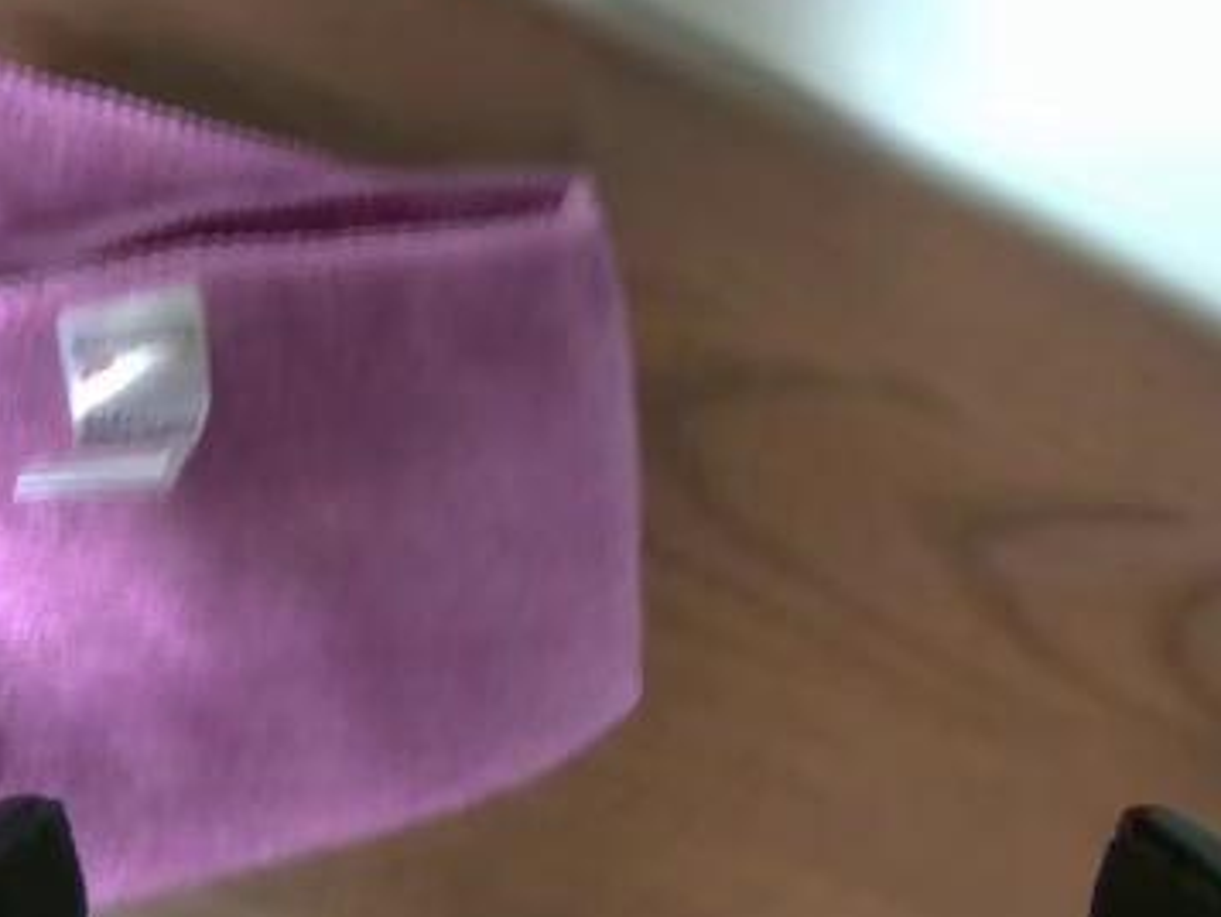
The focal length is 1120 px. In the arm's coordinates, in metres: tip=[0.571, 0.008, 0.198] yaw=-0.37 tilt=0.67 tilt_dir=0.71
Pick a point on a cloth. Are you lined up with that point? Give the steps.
Cloth: pixel (268, 655)
Where the gripper would land if lowered vertically: (360, 729)
Error right in the image ≈ -0.017 m
Error up in the image ≈ 0.013 m
Image right, in the arm's axes = (cos(yaw), sin(yaw)) = (cos(-0.37), sin(-0.37)) = (0.932, -0.362)
Image up, in the arm's axes = (-sin(yaw), cos(yaw)) = (0.362, 0.932)
Move = error right × image right + error up × image up = -0.017 × (0.932, -0.362) + 0.013 × (0.362, 0.932) = (-0.011, 0.018) m
Target = tip + move = (0.571, 0.008) + (-0.011, 0.018) = (0.560, 0.026) m
Length of the move = √((-0.011)² + 0.018²) = 0.021 m
Lined up (within 0.02 m)? 0.021 ≥ 0.02, so no
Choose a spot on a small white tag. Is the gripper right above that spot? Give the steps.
Small white tag: pixel (131, 340)
Where the gripper would land if lowered vertically: (360, 729)
Error right in the image ≈ -0.040 m
Error up in the image ≈ 0.058 m
Image right, in the arm's axes = (cos(yaw), sin(yaw)) = (cos(-0.37), sin(-0.37)) = (0.932, -0.362)
Image up, in the arm's axes = (-sin(yaw), cos(yaw)) = (0.362, 0.932)
Move = error right × image right + error up × image up = -0.040 × (0.932, -0.362) + 0.058 × (0.362, 0.932) = (-0.016, 0.069) m
Target = tip + move = (0.571, 0.008) + (-0.016, 0.069) = (0.555, 0.077) m
Length of the move = √((-0.016)² + 0.069²) = 0.071 m
Lined up (within 0.02 m)? 0.071 ≥ 0.02, so no
